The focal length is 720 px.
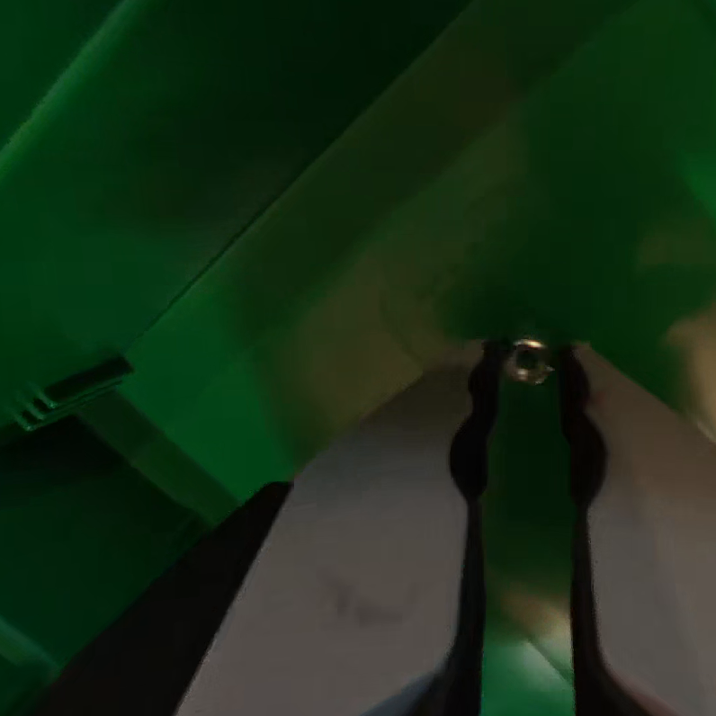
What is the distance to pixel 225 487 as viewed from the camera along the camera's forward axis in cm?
18.4

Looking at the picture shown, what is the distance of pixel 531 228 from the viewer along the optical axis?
0.144 meters

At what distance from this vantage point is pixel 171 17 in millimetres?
83

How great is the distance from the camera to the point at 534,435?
6.21 inches

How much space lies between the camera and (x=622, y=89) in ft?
0.432

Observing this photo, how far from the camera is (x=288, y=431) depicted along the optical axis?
174 mm

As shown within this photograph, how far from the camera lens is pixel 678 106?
0.424 feet

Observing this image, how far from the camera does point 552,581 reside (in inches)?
6.60

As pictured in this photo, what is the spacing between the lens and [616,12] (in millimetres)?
128
